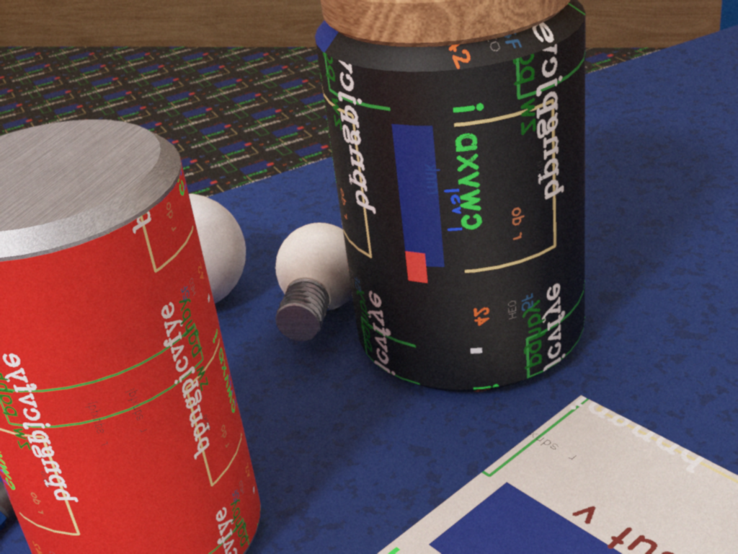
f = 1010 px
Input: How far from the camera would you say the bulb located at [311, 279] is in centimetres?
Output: 37.0 centimetres
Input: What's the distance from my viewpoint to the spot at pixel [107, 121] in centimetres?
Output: 26.0 centimetres
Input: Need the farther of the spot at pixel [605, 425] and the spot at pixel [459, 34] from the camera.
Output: The spot at pixel [605, 425]
